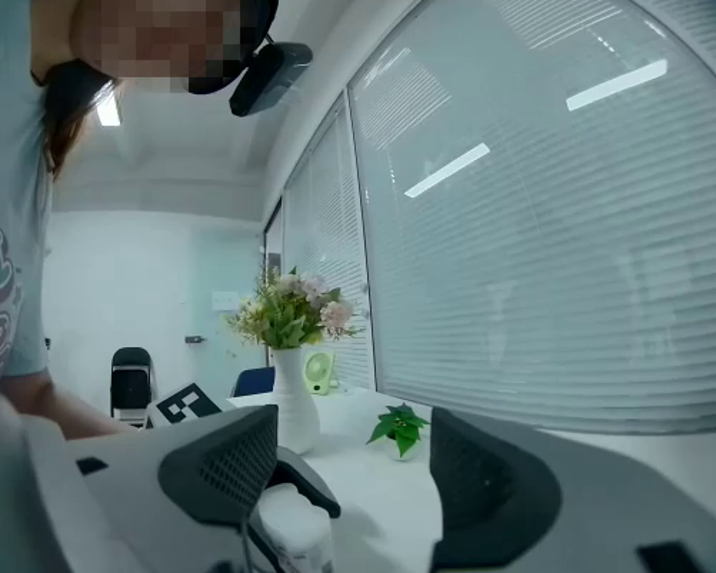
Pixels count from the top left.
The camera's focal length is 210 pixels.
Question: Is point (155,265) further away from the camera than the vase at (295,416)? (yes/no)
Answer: Yes.

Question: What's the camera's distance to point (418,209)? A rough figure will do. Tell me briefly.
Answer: The distance between the lens and point (418,209) is 61 centimeters.

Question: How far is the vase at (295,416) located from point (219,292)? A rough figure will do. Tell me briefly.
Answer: The vector from the vase at (295,416) to point (219,292) has a length of 228 centimeters.

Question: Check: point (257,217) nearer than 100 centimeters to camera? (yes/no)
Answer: No.

